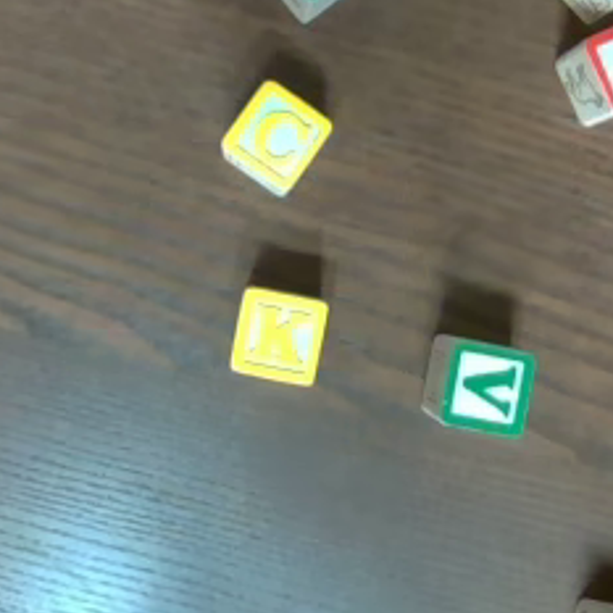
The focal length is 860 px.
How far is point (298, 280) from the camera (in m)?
0.333
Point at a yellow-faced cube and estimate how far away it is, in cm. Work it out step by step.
Pixel: (282, 319)
Opposite edges: (270, 377), (289, 292)
Span in the image = sqrt((289 - 270)^2 + (377 - 292)^2) = 87 px
True span: about 3.1 cm
Distance = focal length * true span / span in the image = 860 * 3.1 / 87 = 30.6 cm
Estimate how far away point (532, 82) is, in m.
0.335
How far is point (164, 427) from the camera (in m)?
0.332
